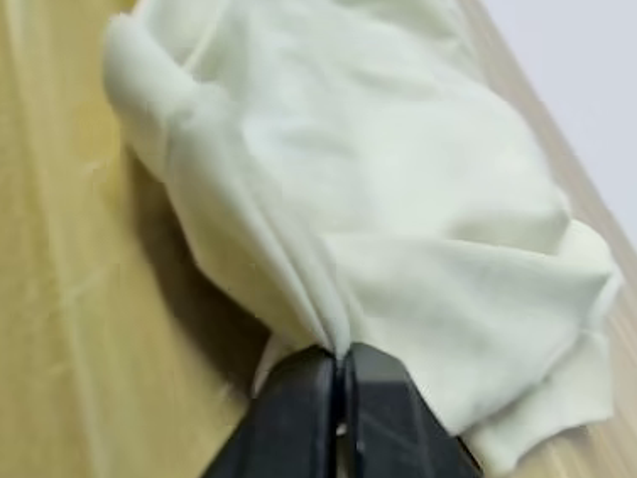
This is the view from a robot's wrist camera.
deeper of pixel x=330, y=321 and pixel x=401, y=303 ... pixel x=401, y=303
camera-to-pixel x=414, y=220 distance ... 171 mm
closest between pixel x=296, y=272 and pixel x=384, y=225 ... pixel x=296, y=272
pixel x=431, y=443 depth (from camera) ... 64 mm
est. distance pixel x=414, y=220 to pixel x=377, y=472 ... 119 mm
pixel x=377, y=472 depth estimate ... 59 mm
